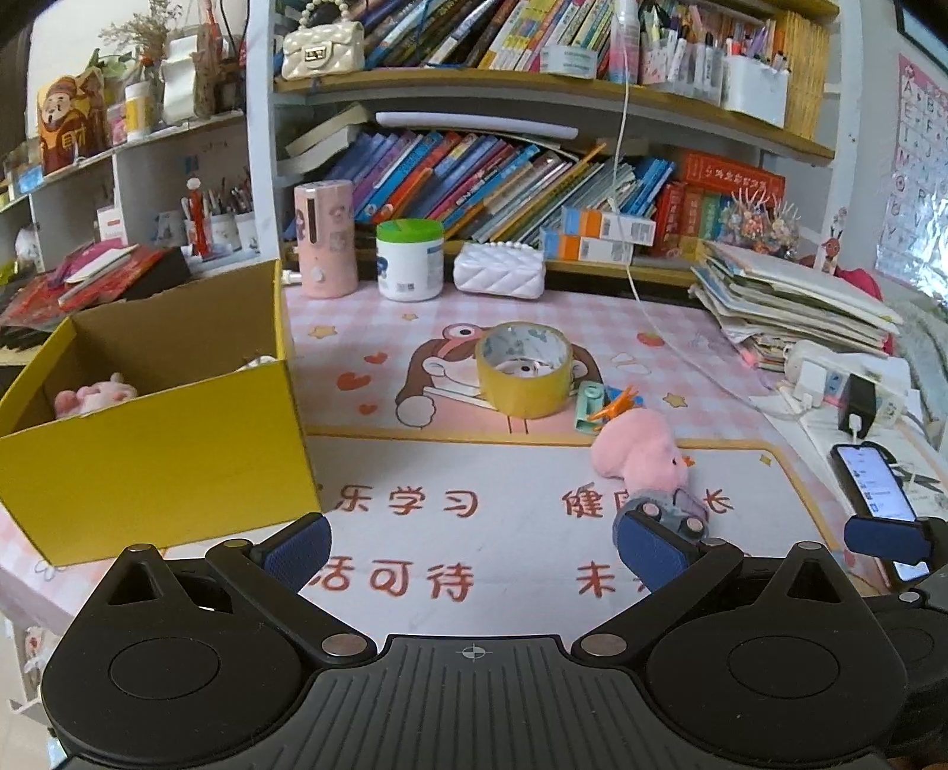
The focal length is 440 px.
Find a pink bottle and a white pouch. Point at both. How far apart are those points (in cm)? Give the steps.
Pink bottle: pixel (324, 240), depth ≈ 56.0 cm
White pouch: pixel (499, 271), depth ≈ 59.0 cm
Difference across the image ≈ 24.7 cm
Depth difference = 59.0 - 56.0 = 3.0 cm
Straight-line distance = √(difference across the image² + depth difference²) = √(24.7² + 3.0²) = 24.9 cm
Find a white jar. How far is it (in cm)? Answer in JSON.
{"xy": [410, 259], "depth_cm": 56.1}
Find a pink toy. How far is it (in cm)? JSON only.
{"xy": [95, 395], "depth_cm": 26.6}
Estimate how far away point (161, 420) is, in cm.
20.2
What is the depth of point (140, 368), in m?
0.363
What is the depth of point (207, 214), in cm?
78.9
